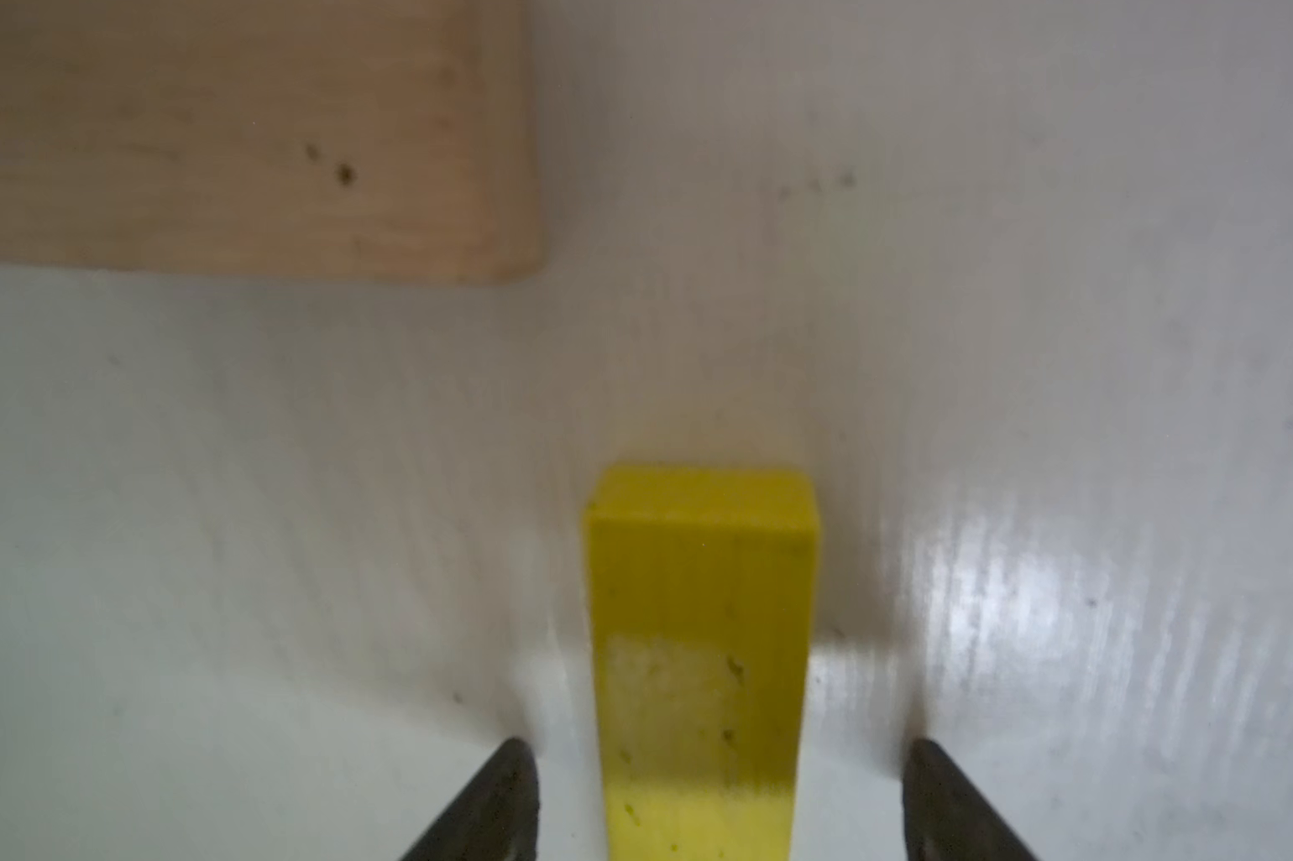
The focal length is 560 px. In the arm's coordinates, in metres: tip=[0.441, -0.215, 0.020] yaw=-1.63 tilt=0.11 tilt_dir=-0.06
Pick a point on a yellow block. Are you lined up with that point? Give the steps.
Yellow block: at (698, 540)
Where the gripper would land: (719, 768)
Gap right in the image ≈ -0.002 m
Gap up in the image ≈ 0.050 m
Image right, in the arm's axes = (cos(yaw), sin(yaw)) = (cos(-1.63), sin(-1.63)) = (-0.059, -0.998)
Image up, in the arm's axes = (-sin(yaw), cos(yaw)) = (0.998, -0.059)
Move = gap right × image right + gap up × image up = -0.002 × (-0.059, -0.998) + 0.050 × (0.998, -0.059) = (0.050, -0.001) m
New position = tip + move = (0.441, -0.215) + (0.050, -0.001) = (0.491, -0.216) m
Distance to move = √(0.050² + (-0.001)²) = 0.050 m
Lined up (within 0.02 m)? 0.050 ≥ 0.02, so no
